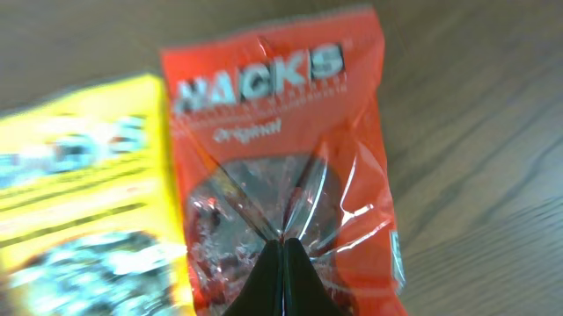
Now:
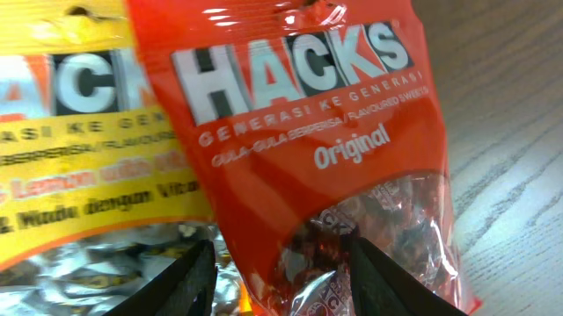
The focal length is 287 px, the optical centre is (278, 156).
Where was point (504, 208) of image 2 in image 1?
[437, 208]
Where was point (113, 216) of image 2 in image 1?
[84, 226]
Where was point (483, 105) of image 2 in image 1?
[385, 116]
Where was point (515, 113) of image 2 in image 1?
[427, 117]
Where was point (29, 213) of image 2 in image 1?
[47, 226]
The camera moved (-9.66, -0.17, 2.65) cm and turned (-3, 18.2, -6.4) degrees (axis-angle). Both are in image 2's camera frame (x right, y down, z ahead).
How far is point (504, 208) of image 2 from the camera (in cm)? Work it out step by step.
Match in image 1: (437, 208)
Lens distortion: small
With the camera's turn undone = (437, 208) rotated by (3, -18.2, 6.4) degrees = (327, 198)
Parallax in x = 327 - 504 = -177 px
Pixels from centre = 327 - 278 = 49 px
Depth = (focal length * move right - pixels from centre * move ahead) / parallax = (287 * (-9.66) - 49 * 2.65) / (-177) = (-2772.42 - 129.85) / (-177) = -2902.27 / (-177) = 16.4 cm
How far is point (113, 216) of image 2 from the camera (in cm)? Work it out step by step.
Match in image 1: (84, 226)
Lens distortion: small
With the camera's turn undone = (84, 226) rotated by (3, -18.2, 6.4) degrees = (-98, 196)
Parallax in x = -98 - 113 = -211 px
Pixels from centre = -98 - 278 = -376 px
Depth = (focal length * move right - pixels from centre * move ahead) / parallax = (287 * (-9.66) - (-376) * 2.65) / (-211) = (-2772.42 - (-996.4)) / (-211) = -1776.02 / (-211) = 8.4 cm
